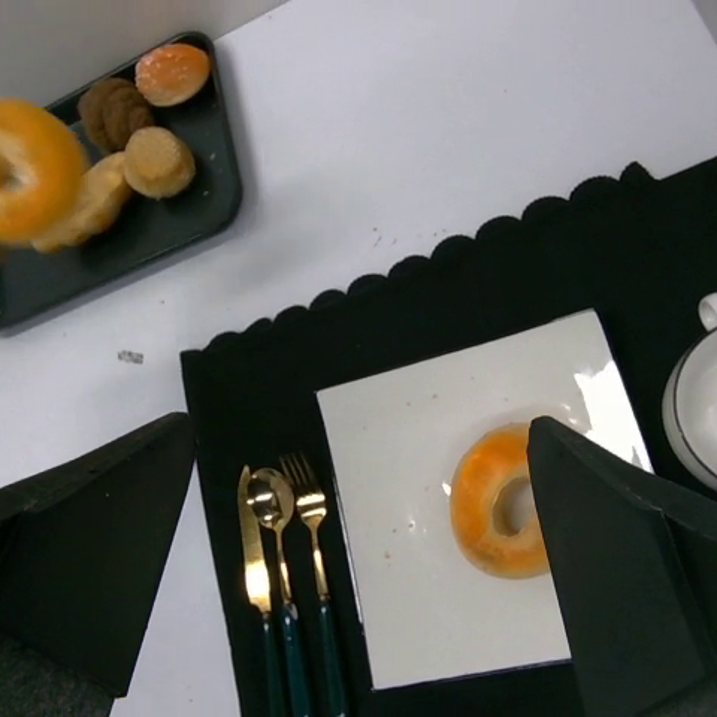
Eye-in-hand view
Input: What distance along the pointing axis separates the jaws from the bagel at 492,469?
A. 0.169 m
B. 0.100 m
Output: B
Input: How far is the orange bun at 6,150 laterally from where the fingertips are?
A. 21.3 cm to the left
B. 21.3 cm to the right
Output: A
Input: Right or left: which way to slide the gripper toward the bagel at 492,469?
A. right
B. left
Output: A
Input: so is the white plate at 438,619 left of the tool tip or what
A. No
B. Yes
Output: A
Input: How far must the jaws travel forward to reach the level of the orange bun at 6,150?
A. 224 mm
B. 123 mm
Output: A
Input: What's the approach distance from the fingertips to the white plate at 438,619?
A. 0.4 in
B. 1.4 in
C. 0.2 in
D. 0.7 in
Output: B
